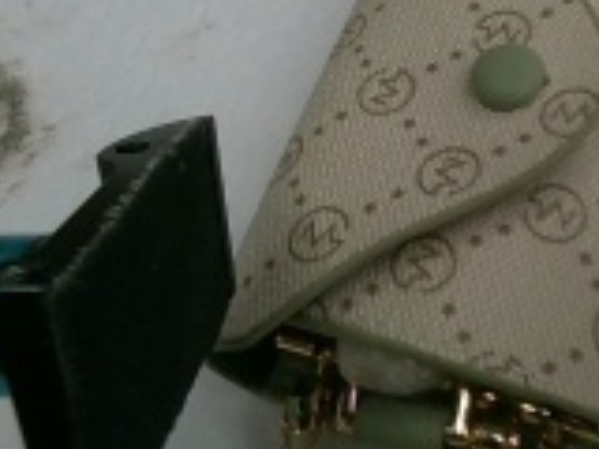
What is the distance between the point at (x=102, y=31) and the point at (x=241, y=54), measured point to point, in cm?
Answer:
3.1 cm
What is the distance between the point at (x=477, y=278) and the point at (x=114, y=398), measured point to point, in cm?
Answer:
4.5 cm
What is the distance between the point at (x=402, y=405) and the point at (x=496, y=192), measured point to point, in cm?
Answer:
3.1 cm
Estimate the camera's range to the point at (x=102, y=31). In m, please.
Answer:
0.176 m
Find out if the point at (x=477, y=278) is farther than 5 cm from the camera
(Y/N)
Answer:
Y
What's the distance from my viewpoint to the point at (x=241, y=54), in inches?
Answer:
6.5 in
